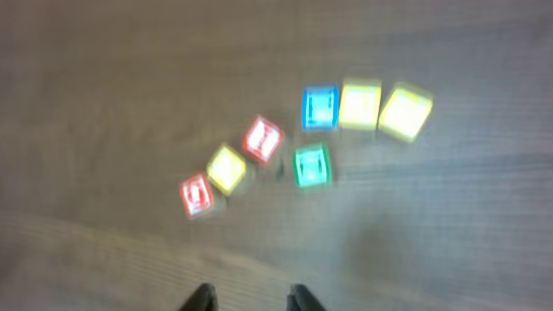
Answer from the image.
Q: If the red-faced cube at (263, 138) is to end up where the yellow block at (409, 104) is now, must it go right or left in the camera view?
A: Right
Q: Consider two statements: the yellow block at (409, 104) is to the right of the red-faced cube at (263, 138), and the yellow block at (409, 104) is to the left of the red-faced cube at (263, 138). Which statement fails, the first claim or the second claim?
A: The second claim
